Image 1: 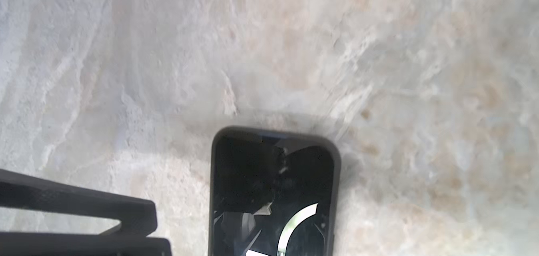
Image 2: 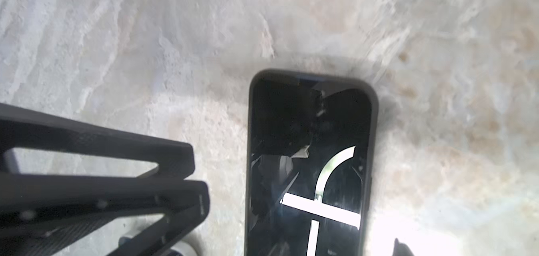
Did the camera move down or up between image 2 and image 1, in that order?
Up
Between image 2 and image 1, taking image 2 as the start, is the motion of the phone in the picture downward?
Yes
